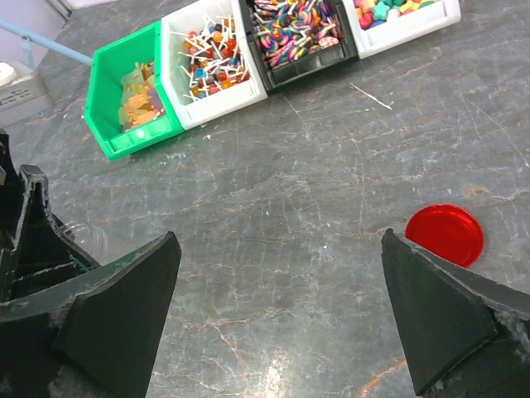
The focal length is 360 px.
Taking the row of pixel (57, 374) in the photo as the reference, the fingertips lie above it.
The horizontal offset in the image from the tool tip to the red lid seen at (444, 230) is 148 millimeters right.
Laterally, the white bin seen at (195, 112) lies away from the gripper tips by 112 millimeters left.
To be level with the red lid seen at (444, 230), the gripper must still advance 102 millimeters.
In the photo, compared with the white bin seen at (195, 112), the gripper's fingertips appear lower.
